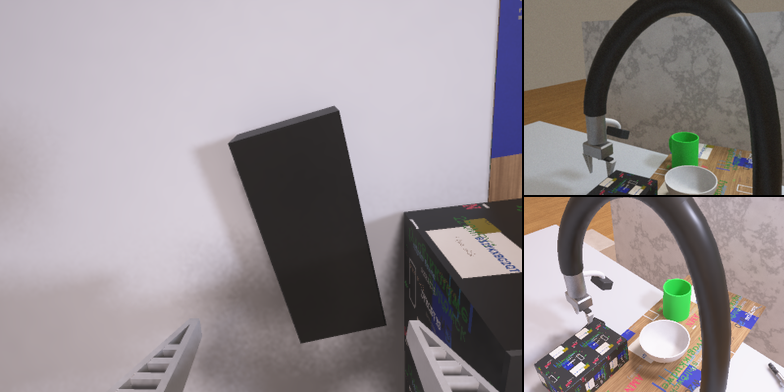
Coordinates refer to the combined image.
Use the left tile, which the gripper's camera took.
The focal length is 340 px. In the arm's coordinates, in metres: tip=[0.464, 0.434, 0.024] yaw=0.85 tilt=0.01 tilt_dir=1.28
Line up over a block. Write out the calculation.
Block: at (311, 222)
Where the gripper would land: (303, 263)
Gap right in the image ≈ 0.003 m
Gap up in the image ≈ 0.018 m
Image right, in the arm's axes = (cos(yaw), sin(yaw)) = (cos(0.85), sin(0.85)) = (0.660, 0.751)
Image up, in the arm's axes = (-sin(yaw), cos(yaw)) = (-0.751, 0.660)
Move = gap right * image right + gap up * image up = 0.003 * (0.660, 0.751) + 0.018 * (-0.751, 0.660) = (-0.012, 0.014) m
New position = tip + move = (0.464, 0.434) + (-0.012, 0.014) = (0.452, 0.448) m
Length of the move = sqrt((-0.012)^2 + 0.014^2) = 0.018 m
Lined up to begin with (within 0.02 m)? 0.018 < 0.02, so yes
